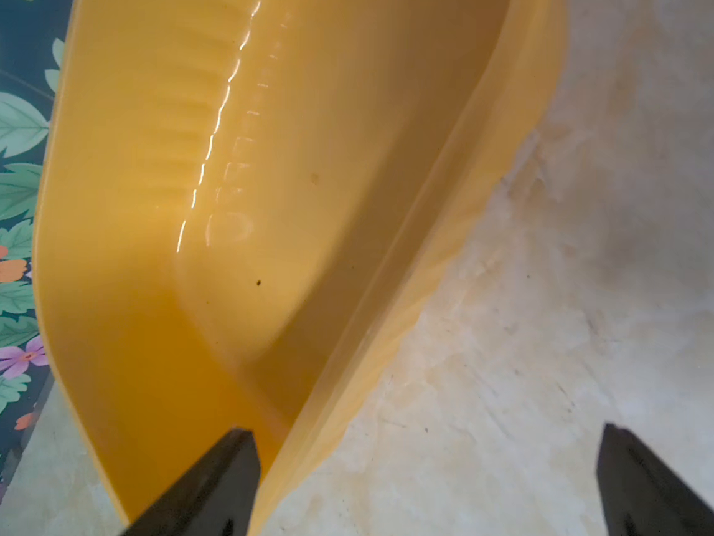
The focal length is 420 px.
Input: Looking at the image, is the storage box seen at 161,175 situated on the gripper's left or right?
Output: left
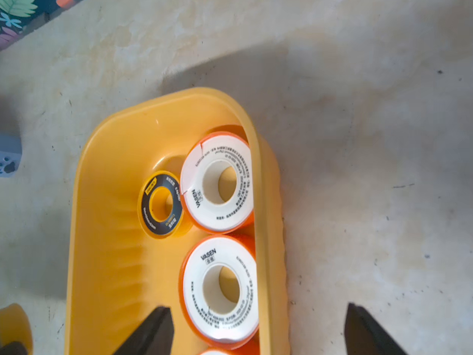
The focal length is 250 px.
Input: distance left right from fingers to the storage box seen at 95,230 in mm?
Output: left 130
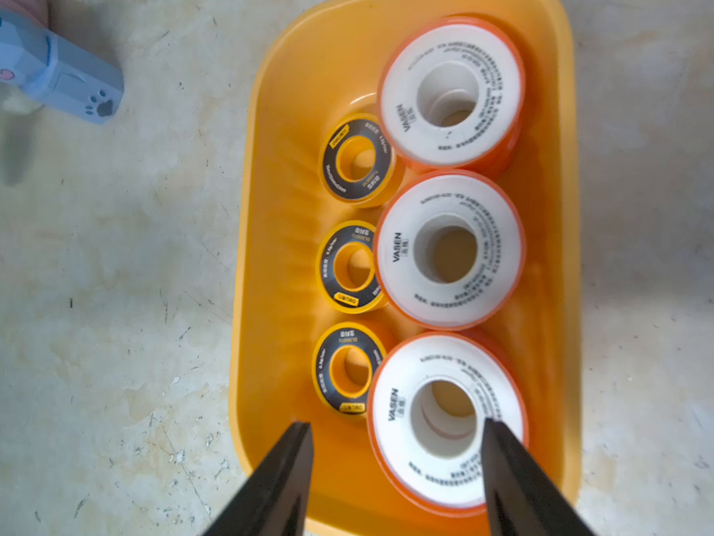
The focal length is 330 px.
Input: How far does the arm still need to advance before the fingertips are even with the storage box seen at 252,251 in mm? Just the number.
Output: 99
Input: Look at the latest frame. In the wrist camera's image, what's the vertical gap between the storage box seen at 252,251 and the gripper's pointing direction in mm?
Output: up 8
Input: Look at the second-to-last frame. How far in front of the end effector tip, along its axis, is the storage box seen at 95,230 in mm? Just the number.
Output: 109
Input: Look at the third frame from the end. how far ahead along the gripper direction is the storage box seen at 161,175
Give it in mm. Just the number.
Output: 133
